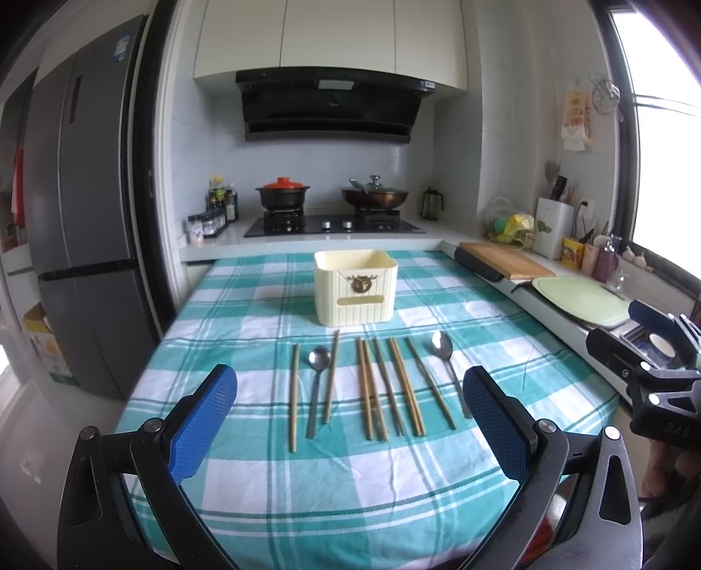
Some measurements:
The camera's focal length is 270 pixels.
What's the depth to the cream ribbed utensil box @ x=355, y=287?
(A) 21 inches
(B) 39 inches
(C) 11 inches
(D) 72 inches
(A) 21 inches
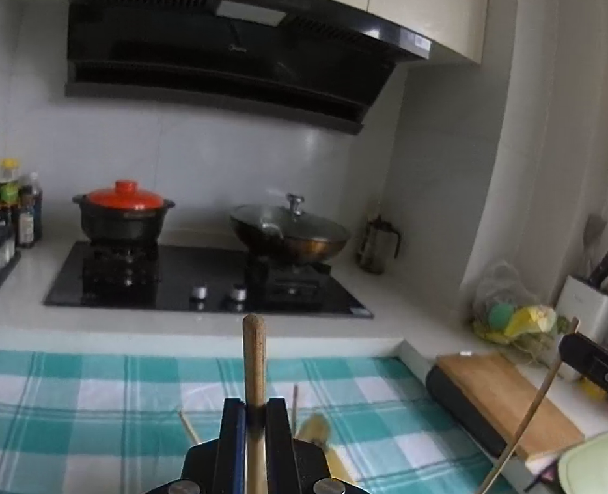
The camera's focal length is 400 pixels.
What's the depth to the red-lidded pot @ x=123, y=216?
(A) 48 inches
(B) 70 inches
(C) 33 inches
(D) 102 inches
(C) 33 inches
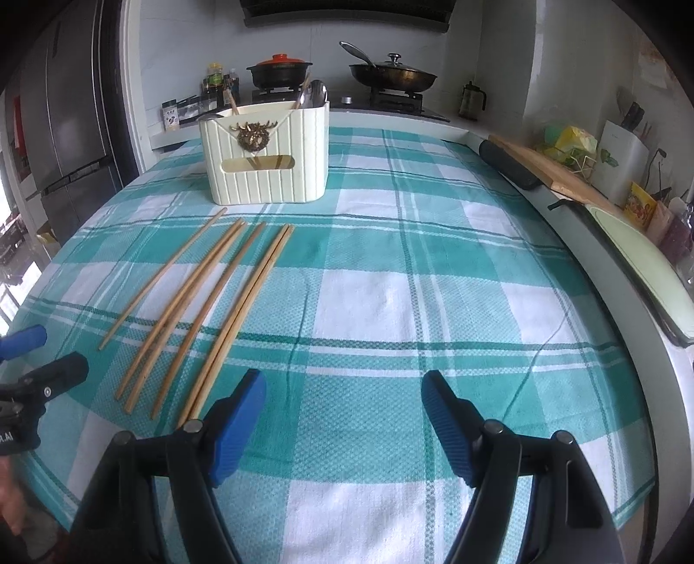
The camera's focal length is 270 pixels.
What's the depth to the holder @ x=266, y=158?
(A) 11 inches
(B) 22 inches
(A) 11 inches
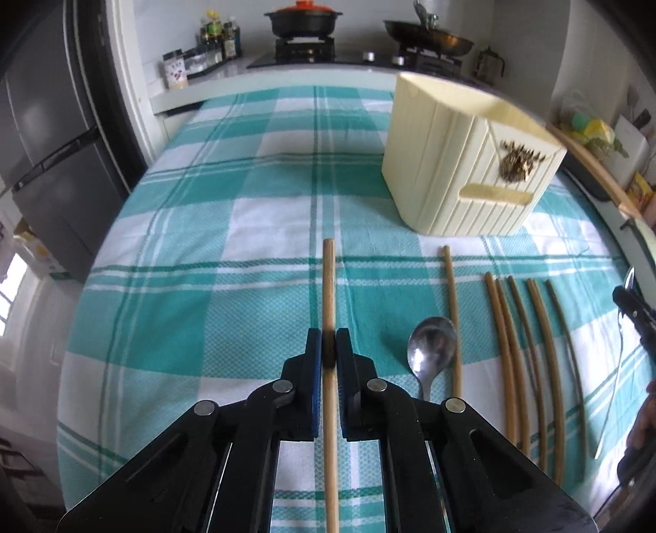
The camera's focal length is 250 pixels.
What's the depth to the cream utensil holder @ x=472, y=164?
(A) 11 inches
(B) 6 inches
(B) 6 inches
